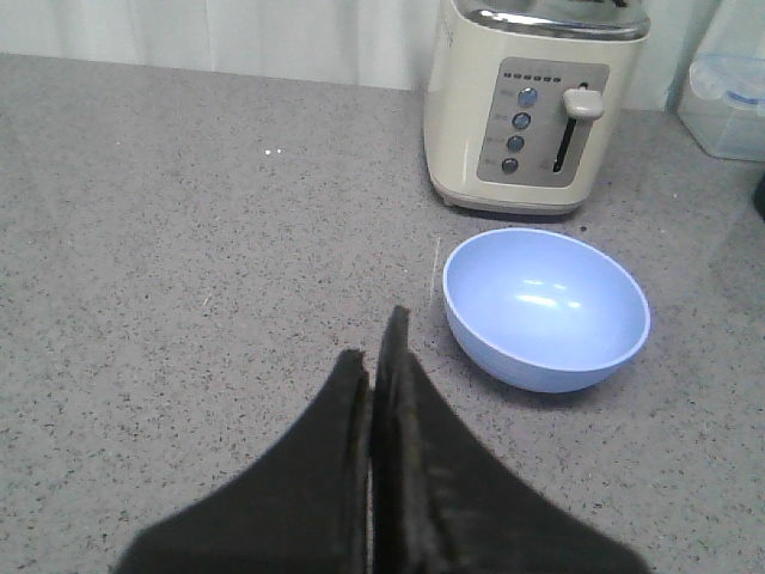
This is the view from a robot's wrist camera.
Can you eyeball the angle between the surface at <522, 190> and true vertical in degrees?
1 deg

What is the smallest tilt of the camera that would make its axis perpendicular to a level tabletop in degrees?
46 deg

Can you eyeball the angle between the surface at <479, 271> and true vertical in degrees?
28 deg

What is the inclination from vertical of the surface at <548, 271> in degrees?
29 deg

